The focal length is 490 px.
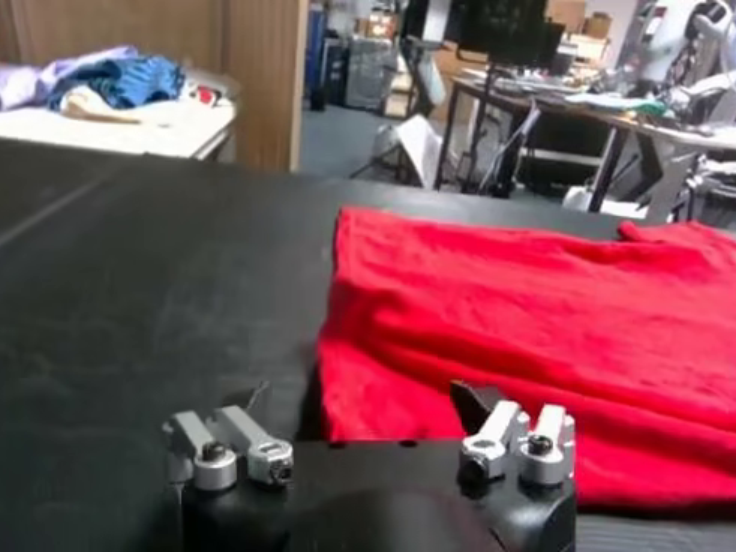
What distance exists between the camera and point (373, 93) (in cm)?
607.0

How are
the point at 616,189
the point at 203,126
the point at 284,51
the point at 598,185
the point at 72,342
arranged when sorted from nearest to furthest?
the point at 72,342 < the point at 203,126 < the point at 284,51 < the point at 598,185 < the point at 616,189

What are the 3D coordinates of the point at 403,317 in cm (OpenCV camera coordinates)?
(2.1, 2.5, 30.1)

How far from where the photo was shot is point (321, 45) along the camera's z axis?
6705 mm

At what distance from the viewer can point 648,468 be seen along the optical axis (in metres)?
0.240

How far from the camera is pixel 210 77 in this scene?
1010 mm

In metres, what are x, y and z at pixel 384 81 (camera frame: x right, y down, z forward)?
(0.190, -2.335, 5.939)

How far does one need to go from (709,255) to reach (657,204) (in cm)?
139.8

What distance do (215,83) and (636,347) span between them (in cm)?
93.5

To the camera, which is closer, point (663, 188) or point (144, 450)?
point (144, 450)

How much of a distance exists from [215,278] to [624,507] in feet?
0.903

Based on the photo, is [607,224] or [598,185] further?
[598,185]

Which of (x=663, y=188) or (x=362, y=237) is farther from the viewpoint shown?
(x=663, y=188)

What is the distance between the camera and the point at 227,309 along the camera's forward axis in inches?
12.39

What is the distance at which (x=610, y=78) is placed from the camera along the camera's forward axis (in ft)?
9.465

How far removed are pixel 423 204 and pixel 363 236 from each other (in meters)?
0.154

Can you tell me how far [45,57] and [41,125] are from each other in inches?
27.75

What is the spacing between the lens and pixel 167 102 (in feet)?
2.469

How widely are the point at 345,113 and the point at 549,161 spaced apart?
268.0cm

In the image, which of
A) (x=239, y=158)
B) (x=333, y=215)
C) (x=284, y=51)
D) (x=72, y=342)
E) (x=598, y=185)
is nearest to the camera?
(x=72, y=342)

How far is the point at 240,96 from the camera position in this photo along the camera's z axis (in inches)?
44.73

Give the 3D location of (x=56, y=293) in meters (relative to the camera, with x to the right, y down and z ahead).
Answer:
(-0.197, 0.011, 0.299)

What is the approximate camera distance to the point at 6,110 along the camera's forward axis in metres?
0.681
